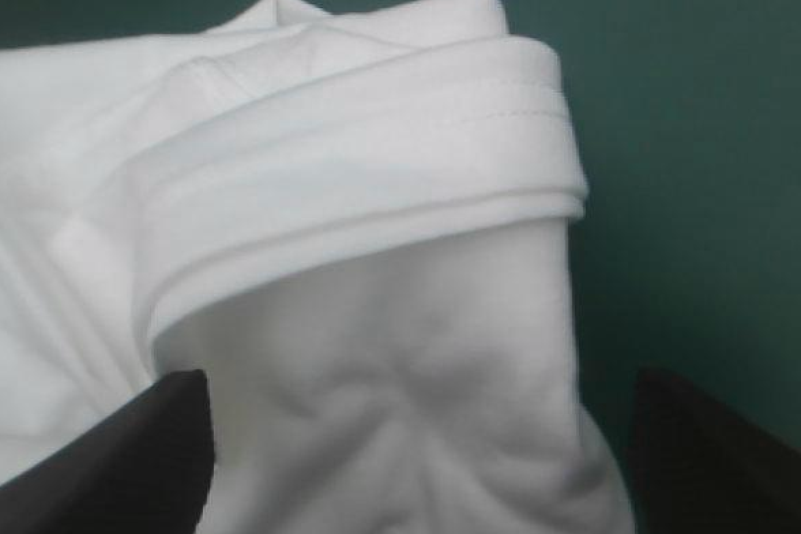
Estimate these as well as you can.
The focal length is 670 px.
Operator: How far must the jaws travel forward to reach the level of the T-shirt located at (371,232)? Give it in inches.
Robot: 1.0
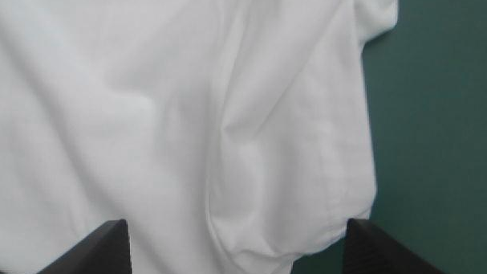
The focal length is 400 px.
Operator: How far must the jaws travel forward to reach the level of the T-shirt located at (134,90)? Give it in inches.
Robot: 4.7
